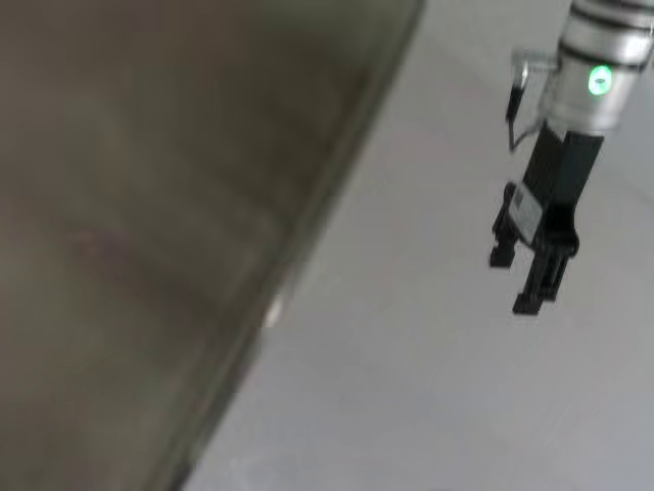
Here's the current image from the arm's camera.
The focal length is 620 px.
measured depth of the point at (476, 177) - 732 millimetres
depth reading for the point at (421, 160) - 722 millimetres
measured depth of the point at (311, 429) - 581 millimetres
